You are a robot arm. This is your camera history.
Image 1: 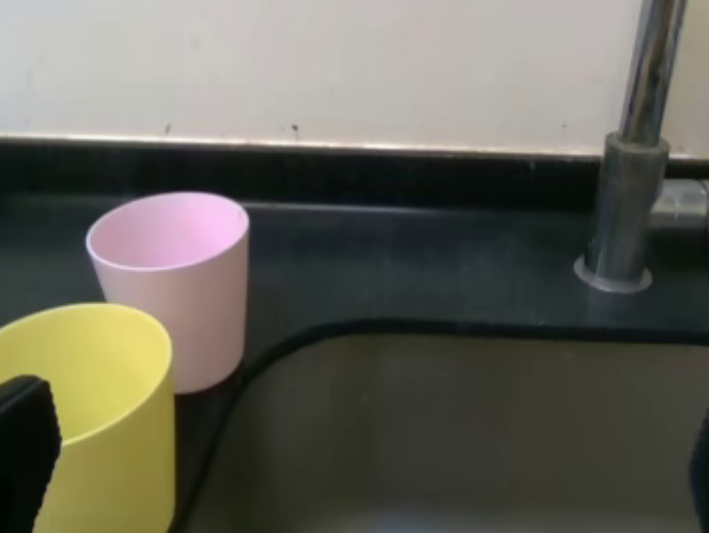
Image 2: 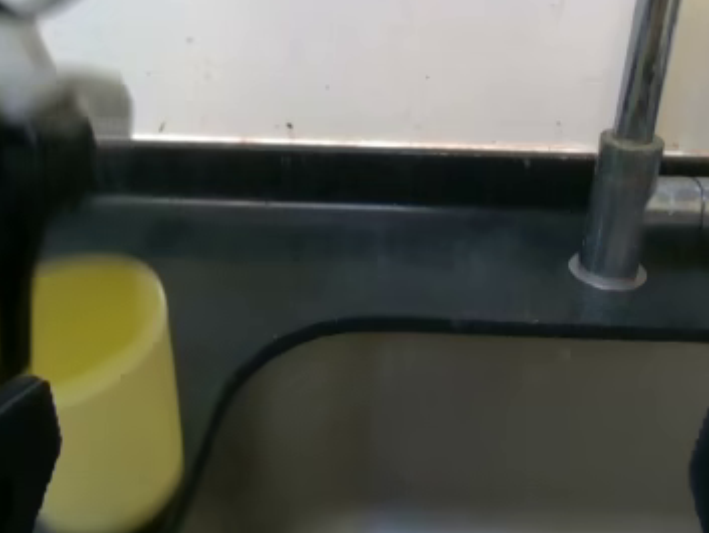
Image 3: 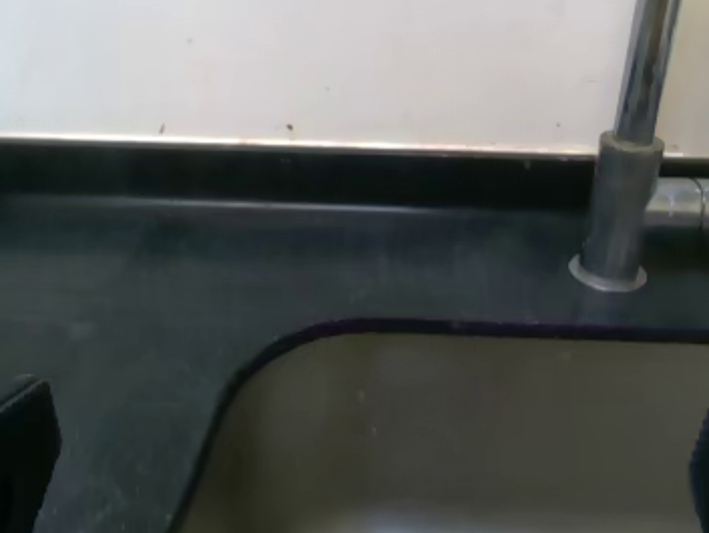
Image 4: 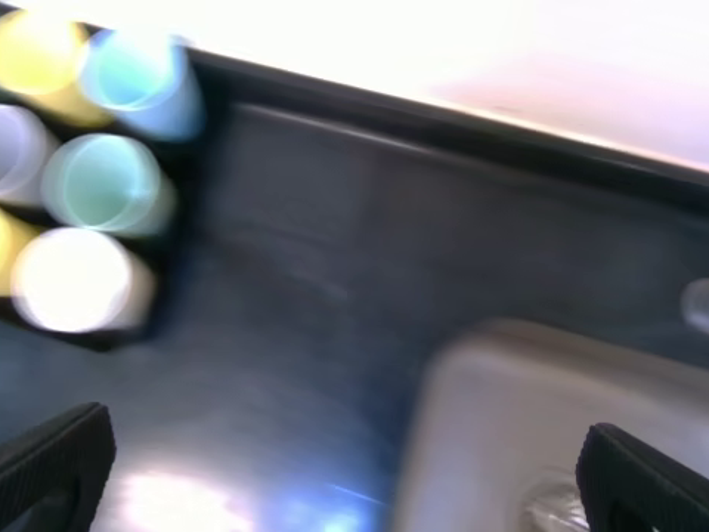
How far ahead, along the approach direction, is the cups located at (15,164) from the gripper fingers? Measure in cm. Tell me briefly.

About 29.7 centimetres.

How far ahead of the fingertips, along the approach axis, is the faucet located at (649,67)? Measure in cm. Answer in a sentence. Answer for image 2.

The faucet located at (649,67) is 28.3 centimetres ahead.

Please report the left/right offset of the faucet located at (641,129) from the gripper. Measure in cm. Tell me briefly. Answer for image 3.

Should be 14.8 centimetres right.

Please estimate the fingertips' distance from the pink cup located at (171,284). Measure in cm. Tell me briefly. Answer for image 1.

Roughly 21.2 centimetres.

